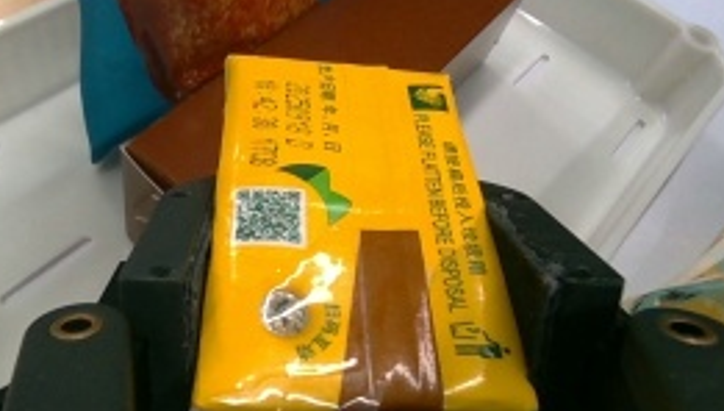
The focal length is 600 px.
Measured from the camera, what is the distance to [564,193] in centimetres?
27.1

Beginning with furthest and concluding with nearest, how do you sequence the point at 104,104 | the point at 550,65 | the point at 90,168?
the point at 550,65, the point at 90,168, the point at 104,104

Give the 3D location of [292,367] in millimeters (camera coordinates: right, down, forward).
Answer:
(-8, 19, 70)

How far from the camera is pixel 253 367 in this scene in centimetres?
6.8

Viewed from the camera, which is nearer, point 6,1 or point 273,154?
point 273,154

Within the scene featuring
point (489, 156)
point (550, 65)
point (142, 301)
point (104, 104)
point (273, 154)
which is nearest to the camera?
point (142, 301)

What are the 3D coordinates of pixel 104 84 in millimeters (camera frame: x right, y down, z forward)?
(-83, -39, 186)

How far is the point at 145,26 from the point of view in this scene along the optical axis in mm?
185

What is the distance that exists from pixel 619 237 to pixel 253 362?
0.18 metres

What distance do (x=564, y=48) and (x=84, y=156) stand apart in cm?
24.3

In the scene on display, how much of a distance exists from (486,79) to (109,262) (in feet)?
0.64

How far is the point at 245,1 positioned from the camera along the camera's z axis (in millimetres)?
184

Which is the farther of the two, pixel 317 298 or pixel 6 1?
pixel 6 1

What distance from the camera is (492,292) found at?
0.275 ft

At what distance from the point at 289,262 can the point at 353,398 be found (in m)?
0.02

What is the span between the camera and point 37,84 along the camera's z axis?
219 millimetres

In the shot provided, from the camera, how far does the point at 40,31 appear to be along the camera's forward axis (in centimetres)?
20.7

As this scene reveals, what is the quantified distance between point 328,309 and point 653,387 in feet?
0.12

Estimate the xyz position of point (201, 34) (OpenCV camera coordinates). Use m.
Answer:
(-0.051, -0.054, 0.188)

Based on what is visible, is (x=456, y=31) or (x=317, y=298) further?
(x=456, y=31)

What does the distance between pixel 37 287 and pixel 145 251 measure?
13.6 centimetres

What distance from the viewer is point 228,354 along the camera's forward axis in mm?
69

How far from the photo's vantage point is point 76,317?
0.222 feet
